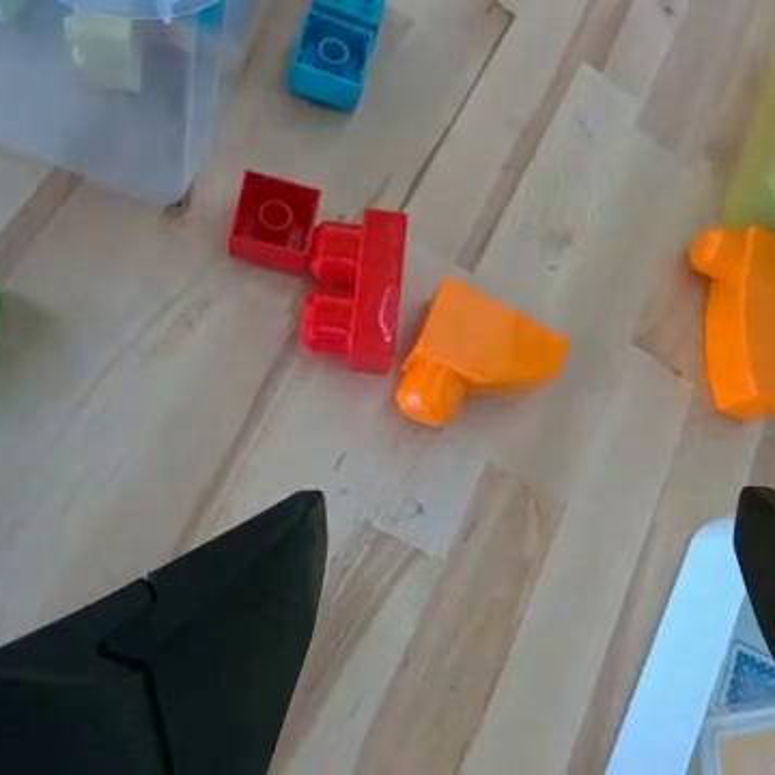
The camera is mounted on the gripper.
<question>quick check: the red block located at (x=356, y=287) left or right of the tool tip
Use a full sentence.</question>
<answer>The red block located at (x=356, y=287) lies to the gripper's left.</answer>
